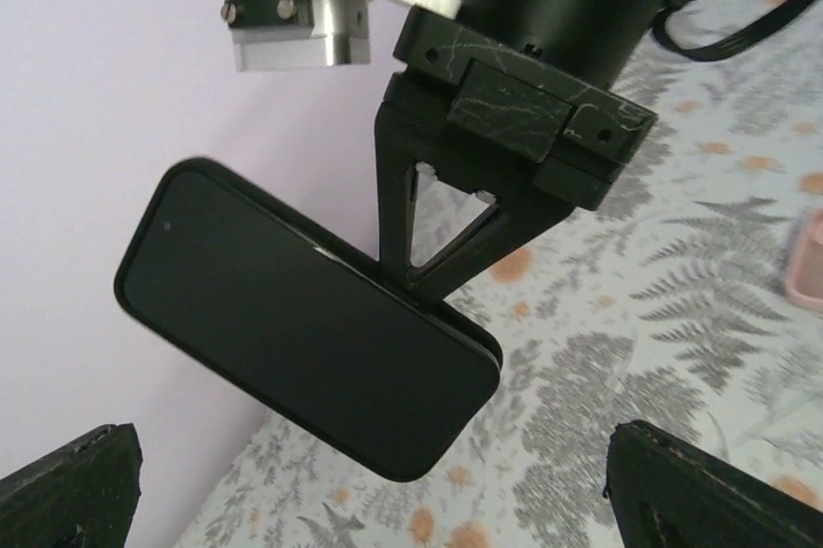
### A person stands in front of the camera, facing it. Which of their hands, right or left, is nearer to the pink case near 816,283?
left

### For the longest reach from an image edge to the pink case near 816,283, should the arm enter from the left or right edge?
left

